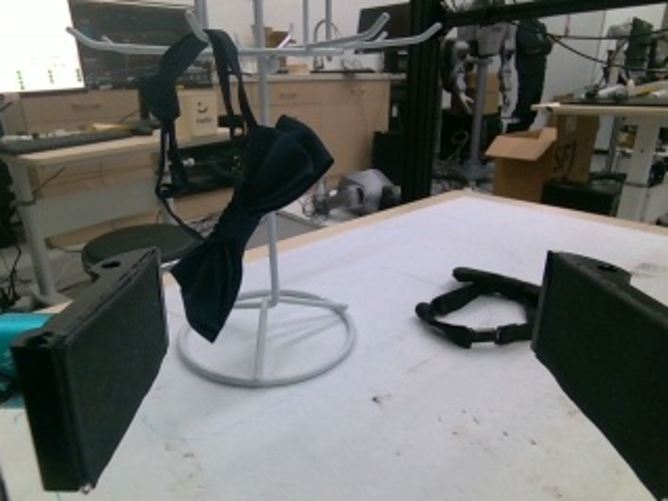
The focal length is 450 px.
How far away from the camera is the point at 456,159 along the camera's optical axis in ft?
12.118

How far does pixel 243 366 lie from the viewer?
0.314 m

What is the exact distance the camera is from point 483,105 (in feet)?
11.444

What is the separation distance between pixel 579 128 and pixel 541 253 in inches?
80.19

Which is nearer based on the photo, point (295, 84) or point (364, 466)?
point (364, 466)

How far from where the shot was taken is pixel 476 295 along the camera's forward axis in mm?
409

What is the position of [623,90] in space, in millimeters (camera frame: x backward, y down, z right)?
(-2019, -687, 1239)

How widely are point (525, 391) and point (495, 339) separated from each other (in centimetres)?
5.1

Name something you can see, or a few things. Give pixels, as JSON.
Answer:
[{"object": "white wire stand", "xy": [266, 335]}]

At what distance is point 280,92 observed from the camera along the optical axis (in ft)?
9.273

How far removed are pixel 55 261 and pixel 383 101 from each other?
2484mm

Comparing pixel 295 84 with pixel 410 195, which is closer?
pixel 410 195

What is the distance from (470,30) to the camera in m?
3.291

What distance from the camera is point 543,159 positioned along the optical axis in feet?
7.066

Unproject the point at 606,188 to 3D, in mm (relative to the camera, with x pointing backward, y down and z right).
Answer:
(-2131, -280, 1233)

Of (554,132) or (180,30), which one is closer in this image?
(180,30)

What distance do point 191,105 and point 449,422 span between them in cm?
150.1

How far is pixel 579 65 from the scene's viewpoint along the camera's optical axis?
3475 millimetres
